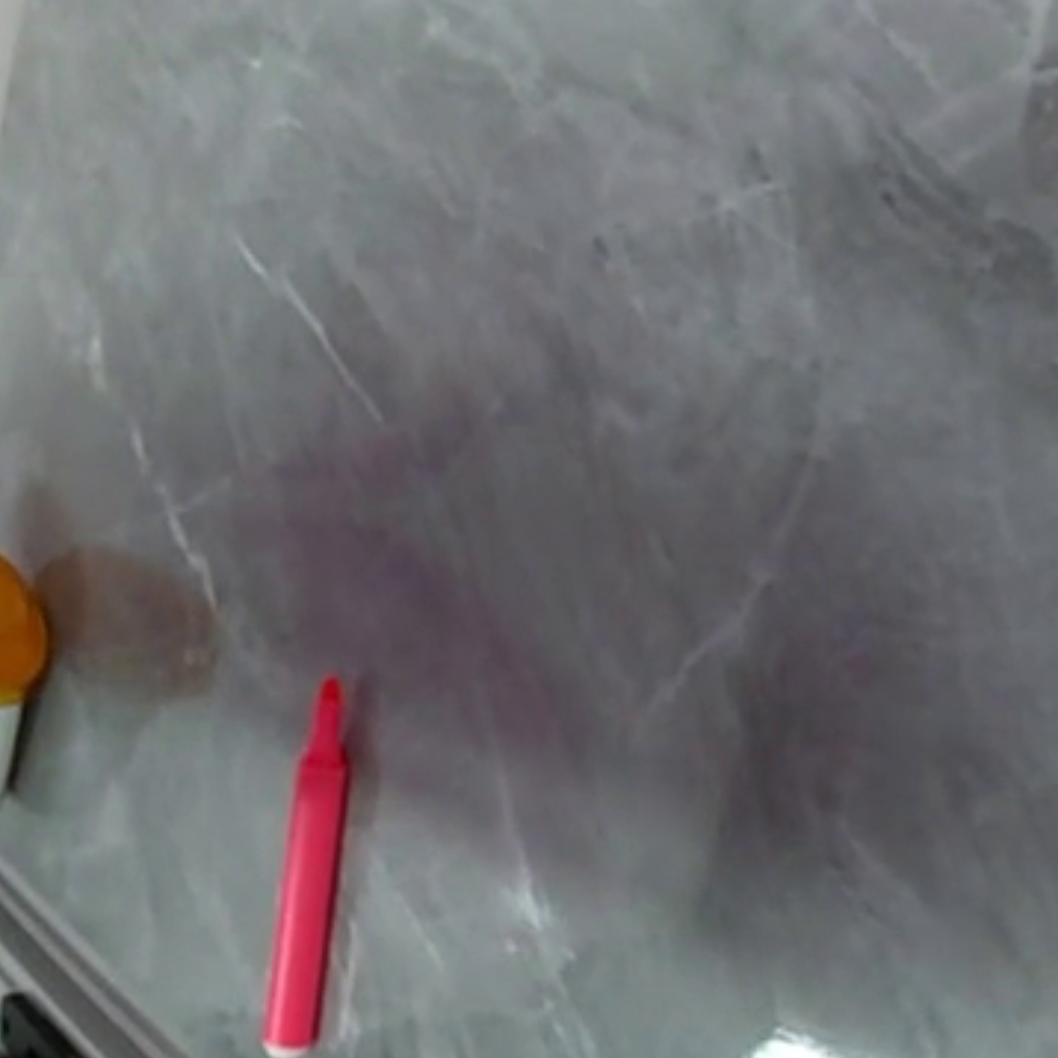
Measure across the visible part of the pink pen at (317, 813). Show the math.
True size ≈ 12.1 cm
Edge pixels: (290, 1055), (334, 676)
Size in pixels = √((334 - 290)² + (1055 - 676)²) = 382 px
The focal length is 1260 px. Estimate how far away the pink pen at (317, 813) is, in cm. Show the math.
Distance from the camera = focal length × true size / size in pixels = 1260 × 12.1 / 382 = 39.9 cm
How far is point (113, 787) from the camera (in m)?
0.506
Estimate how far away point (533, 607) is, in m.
0.317
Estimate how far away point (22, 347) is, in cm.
57.8
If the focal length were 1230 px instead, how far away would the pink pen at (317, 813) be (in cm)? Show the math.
Distance from the camera = focal length × true size / size in pixels = 1230 × 12.1 / 382 = 39.0 cm
